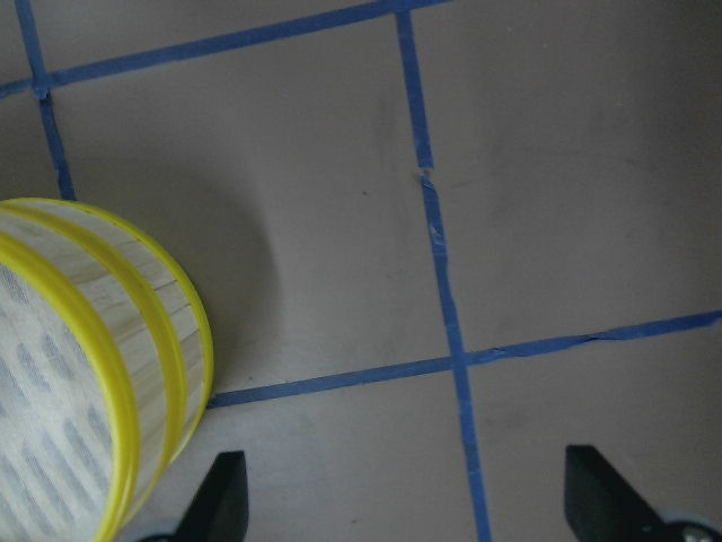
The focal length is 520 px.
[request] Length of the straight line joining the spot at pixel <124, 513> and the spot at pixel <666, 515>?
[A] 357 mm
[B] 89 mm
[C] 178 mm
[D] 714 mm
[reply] A
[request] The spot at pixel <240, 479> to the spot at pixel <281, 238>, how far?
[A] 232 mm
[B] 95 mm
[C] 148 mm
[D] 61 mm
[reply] A
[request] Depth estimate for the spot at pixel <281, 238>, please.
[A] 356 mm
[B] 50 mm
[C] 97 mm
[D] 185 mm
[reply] A
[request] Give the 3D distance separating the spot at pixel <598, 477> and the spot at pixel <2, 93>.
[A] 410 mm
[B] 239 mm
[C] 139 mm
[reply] A
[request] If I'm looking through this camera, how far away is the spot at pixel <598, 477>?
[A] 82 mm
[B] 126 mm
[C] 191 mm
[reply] B
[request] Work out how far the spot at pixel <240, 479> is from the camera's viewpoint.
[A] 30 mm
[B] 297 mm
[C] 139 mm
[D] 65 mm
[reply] C
